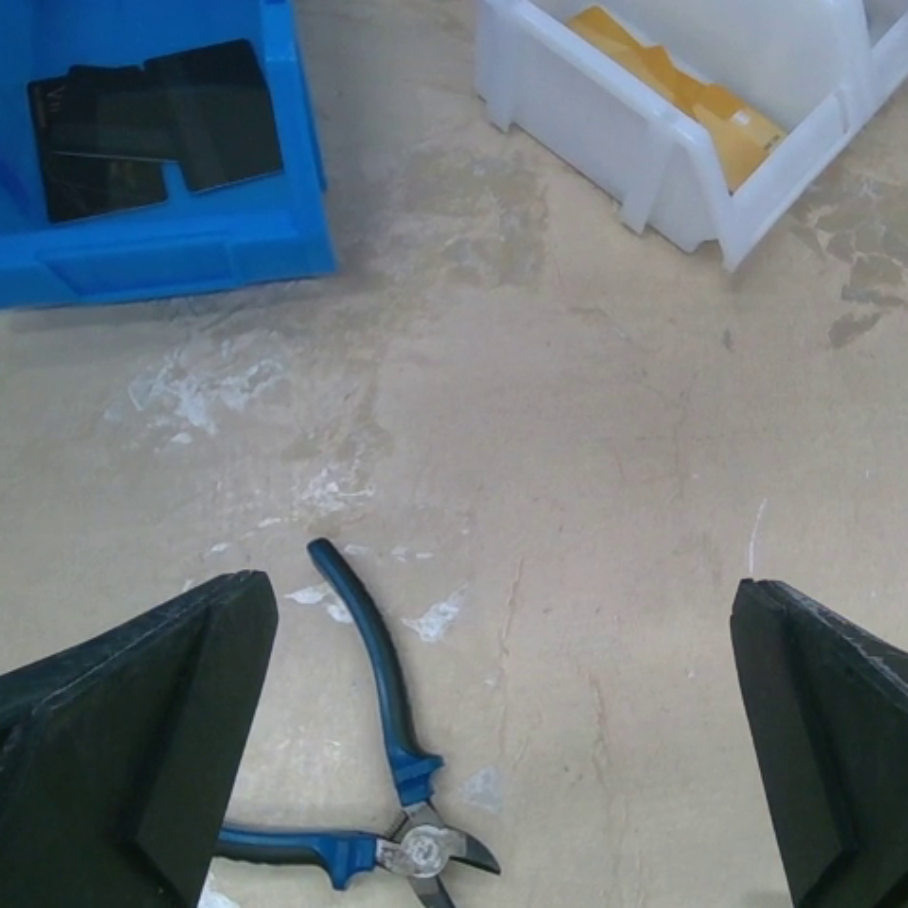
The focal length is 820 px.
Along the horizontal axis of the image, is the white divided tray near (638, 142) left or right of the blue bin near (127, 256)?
right
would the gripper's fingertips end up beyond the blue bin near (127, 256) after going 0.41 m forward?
Yep.
